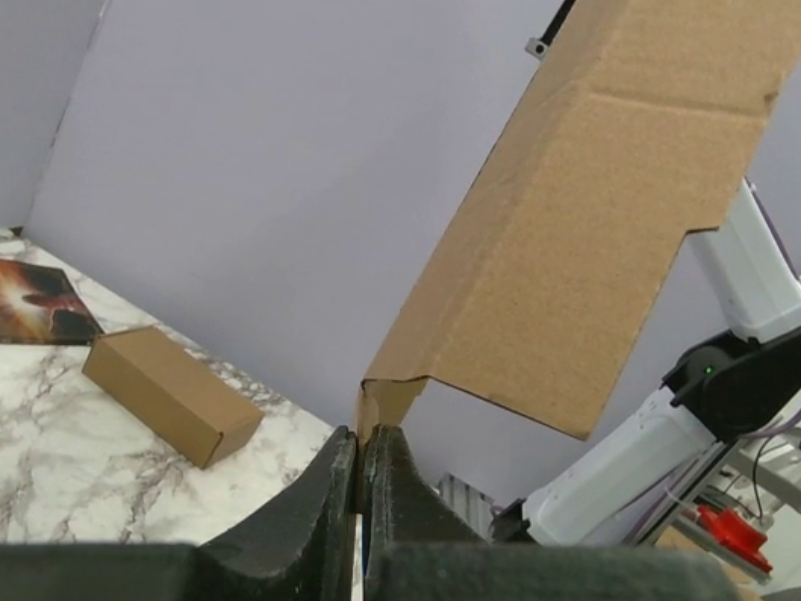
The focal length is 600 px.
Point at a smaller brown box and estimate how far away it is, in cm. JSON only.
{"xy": [141, 368], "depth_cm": 64.0}
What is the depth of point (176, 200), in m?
0.85
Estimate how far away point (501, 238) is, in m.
0.10
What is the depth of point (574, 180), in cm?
10.5
